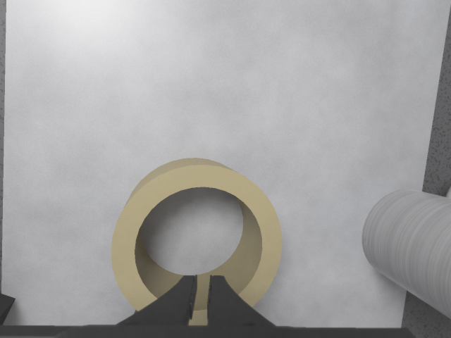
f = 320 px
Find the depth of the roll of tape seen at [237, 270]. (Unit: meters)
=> 0.221
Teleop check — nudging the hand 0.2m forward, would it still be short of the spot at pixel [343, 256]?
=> no
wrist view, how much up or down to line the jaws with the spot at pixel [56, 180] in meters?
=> 0.033 up
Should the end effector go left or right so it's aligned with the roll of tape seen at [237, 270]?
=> right
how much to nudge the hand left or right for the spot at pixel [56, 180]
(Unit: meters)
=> 0.104 left
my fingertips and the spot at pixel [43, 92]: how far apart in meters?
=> 0.160
